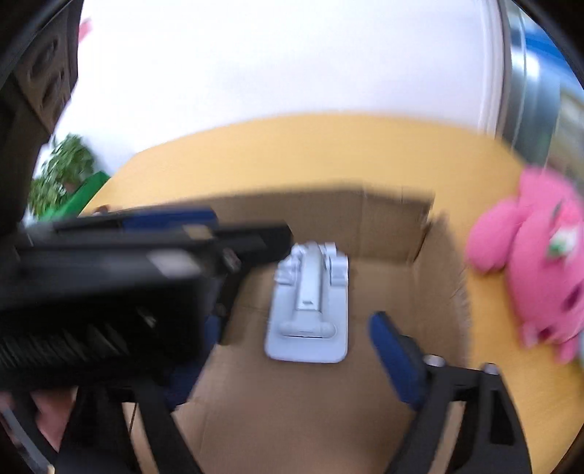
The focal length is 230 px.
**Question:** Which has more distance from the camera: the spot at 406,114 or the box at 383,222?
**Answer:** The spot at 406,114.

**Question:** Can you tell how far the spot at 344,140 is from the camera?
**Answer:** Around 18.6 inches.

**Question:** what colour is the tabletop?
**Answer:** The tabletop is a yellowish tan.

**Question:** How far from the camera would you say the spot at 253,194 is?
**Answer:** Around 8.6 inches.

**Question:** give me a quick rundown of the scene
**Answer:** A dark gripper, blurry up close, reaches over an open cardboard box on a table. A small white and grey item lies inside the box. There's something pink and fluffy to the right and a green plant in the background on the left.

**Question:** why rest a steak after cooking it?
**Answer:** Resting lets the juices settle back into the meat so fewer run out when you cut it.

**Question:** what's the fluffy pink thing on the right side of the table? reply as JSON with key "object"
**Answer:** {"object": "plush toy"}

